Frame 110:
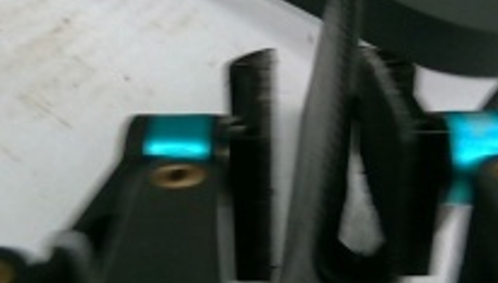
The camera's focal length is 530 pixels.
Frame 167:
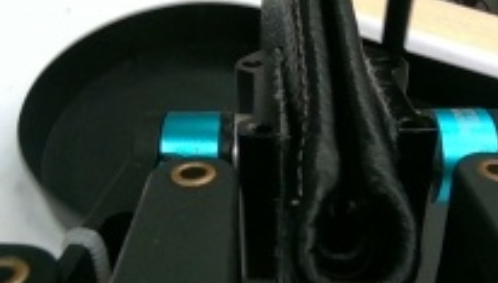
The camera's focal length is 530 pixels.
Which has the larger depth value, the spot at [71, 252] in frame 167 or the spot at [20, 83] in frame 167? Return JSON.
{"answer": "spot at [20, 83] in frame 167"}
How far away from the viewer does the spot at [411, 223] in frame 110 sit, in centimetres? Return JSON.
{"answer_cm": 8.9}
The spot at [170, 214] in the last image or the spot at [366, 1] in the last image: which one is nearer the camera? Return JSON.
{"answer": "spot at [170, 214] in the last image"}
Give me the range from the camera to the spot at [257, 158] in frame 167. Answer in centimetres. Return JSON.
{"answer_cm": 8.7}
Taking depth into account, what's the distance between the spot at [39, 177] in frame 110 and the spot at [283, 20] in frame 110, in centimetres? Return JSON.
{"answer_cm": 13.4}
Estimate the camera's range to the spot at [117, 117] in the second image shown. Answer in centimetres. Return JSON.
{"answer_cm": 27.6}
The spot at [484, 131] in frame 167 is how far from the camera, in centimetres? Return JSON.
{"answer_cm": 8.6}
